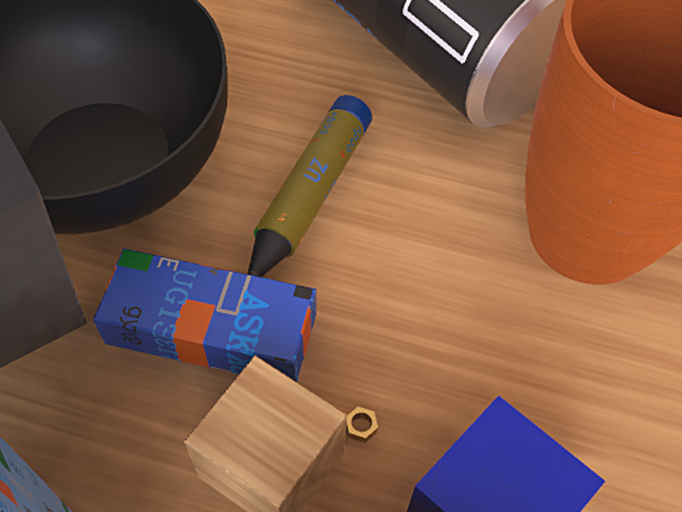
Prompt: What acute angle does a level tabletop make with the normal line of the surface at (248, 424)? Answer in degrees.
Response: about 90 degrees

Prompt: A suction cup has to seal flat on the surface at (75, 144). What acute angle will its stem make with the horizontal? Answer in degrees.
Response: about 90 degrees

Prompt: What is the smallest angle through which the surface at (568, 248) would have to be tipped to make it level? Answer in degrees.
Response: about 78 degrees

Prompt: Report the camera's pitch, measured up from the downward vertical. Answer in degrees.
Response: about 33 degrees

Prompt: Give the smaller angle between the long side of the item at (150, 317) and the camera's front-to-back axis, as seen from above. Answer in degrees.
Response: about 79 degrees

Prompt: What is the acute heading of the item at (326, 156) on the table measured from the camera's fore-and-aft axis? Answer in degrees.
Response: about 23 degrees

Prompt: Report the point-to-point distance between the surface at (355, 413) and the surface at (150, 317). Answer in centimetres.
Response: about 7.4 cm

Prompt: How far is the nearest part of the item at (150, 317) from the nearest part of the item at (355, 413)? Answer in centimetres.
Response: about 2.1 cm

